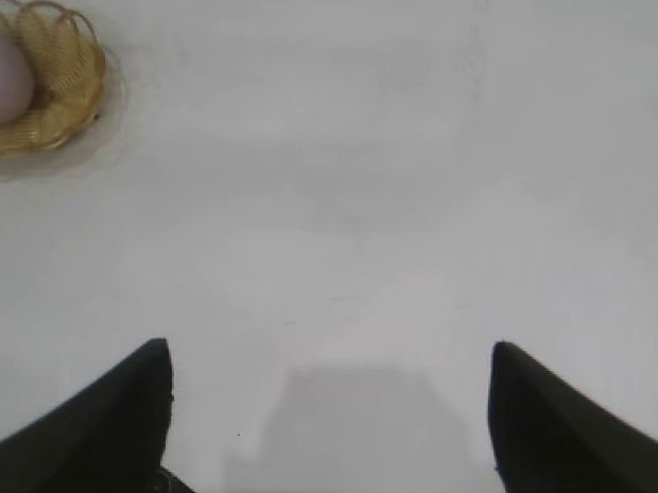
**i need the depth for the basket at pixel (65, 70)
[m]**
0.375 meters

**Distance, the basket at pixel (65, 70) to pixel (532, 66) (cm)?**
31.9 centimeters

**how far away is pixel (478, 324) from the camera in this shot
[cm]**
32.8 centimeters

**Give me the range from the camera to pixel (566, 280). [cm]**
33.2 centimeters

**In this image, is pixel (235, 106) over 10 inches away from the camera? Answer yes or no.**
Yes

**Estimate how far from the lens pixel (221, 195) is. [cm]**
36.3 centimeters

